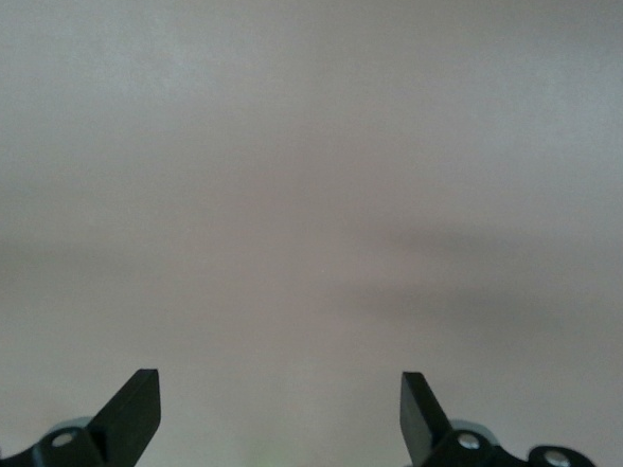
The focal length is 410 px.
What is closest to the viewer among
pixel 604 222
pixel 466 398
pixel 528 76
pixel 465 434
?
pixel 465 434

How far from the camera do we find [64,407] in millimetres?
630

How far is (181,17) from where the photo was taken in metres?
0.493

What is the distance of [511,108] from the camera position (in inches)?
20.17

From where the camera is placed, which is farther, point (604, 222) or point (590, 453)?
point (590, 453)

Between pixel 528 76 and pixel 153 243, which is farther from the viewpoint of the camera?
pixel 153 243

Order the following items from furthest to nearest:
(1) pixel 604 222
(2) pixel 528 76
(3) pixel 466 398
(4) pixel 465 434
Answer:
(3) pixel 466 398
(1) pixel 604 222
(2) pixel 528 76
(4) pixel 465 434

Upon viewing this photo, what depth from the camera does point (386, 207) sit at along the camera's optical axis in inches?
21.51

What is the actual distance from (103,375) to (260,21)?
0.548 meters

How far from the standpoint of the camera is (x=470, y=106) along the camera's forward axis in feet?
1.682

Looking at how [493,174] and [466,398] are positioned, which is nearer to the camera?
[493,174]

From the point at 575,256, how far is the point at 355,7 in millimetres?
438

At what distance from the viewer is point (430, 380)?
1.993 feet

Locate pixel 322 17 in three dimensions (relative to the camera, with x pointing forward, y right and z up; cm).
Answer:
(49.0, 1.3, 26.1)

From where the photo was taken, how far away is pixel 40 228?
56.1 centimetres

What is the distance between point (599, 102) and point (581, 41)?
0.078 meters

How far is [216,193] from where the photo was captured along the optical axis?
0.545 metres

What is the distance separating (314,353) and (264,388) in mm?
96

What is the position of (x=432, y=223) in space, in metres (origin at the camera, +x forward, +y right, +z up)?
(0.550, 0.163, 0.013)

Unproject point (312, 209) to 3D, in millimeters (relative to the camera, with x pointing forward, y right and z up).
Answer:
(549, 1, 33)

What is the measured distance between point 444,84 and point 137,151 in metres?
0.402

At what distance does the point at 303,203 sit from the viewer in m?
0.547

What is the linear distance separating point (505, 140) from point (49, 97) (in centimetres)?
58.7
